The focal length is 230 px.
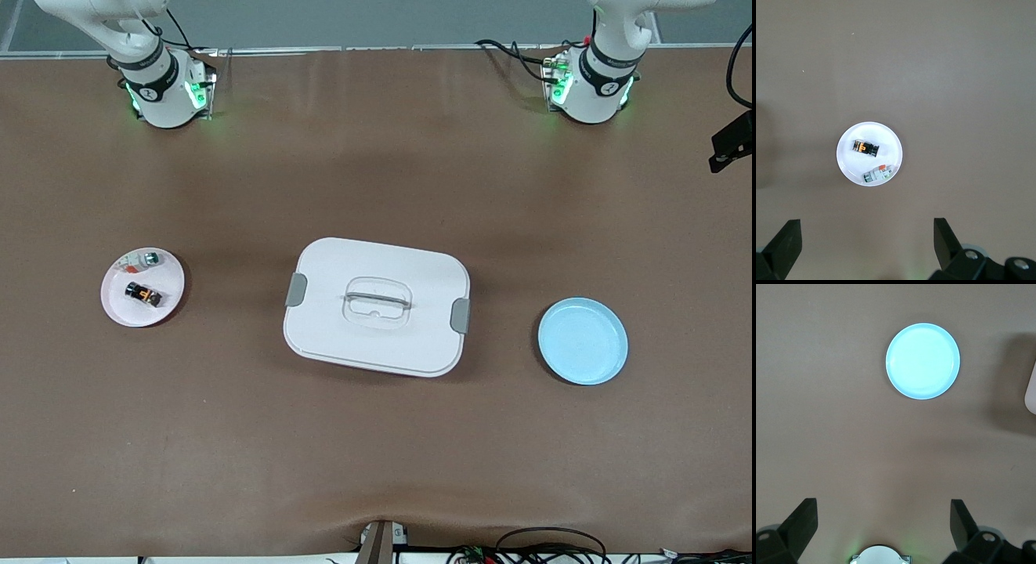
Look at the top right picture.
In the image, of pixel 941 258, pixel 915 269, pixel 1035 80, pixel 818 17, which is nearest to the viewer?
pixel 941 258

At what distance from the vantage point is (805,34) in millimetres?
586

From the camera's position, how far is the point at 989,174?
26.82 inches

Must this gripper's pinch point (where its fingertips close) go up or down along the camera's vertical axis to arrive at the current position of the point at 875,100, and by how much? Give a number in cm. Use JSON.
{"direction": "up", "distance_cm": 17.0}

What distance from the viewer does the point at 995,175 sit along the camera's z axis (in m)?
0.683

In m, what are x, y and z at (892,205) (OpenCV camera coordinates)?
(-0.012, 0.195, 0.675)

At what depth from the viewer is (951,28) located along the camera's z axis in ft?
2.004

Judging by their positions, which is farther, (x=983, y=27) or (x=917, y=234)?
(x=917, y=234)

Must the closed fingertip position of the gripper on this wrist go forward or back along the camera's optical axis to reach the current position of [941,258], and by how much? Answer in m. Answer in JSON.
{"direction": "back", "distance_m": 0.030}

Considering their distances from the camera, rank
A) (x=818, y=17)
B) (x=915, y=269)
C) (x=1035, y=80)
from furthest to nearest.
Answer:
(x=915, y=269)
(x=1035, y=80)
(x=818, y=17)

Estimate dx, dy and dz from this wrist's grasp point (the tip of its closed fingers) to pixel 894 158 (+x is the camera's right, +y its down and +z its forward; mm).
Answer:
(16, -8, 489)

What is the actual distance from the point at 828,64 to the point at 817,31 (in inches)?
3.54

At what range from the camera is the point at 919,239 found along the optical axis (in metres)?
0.698

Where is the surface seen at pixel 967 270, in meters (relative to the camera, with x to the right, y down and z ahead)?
(0.030, 0.055, 0.095)

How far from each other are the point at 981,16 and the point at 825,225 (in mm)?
742

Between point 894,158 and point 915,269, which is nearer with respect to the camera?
point 894,158

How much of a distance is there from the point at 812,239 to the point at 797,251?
61.8 cm

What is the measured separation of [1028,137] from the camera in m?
0.672

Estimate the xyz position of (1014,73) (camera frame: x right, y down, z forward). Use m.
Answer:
(0.325, -0.185, 0.641)

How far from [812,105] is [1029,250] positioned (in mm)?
798

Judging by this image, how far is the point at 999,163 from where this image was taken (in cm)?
67.8

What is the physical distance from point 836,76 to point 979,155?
1.524 ft

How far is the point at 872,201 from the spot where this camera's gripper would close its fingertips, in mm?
524

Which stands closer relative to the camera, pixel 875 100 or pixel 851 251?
pixel 875 100

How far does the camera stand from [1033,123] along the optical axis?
667 millimetres

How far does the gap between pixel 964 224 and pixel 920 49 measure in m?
0.529

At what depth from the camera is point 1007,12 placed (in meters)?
0.615
